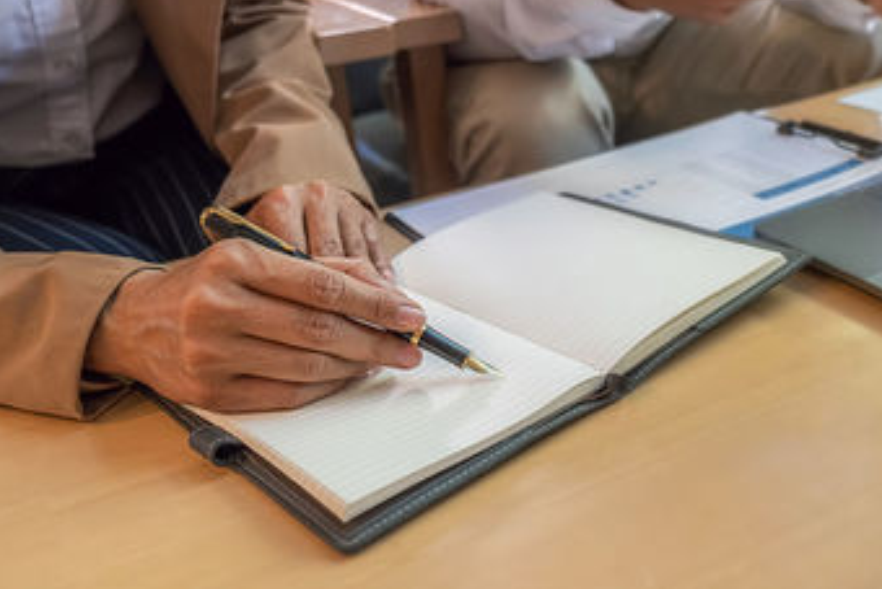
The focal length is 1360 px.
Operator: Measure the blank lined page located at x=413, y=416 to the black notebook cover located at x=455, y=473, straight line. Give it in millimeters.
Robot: roughly 33 millimeters
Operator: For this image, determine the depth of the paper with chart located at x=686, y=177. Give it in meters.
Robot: I'd say 0.74 meters.
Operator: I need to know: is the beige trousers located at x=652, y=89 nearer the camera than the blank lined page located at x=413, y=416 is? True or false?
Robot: False.
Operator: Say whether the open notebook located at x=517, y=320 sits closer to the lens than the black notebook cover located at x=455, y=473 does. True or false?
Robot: False.
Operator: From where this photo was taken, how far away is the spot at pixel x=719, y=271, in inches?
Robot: It's 23 inches away.
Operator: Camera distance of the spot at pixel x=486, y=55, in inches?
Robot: Looks like 40 inches.
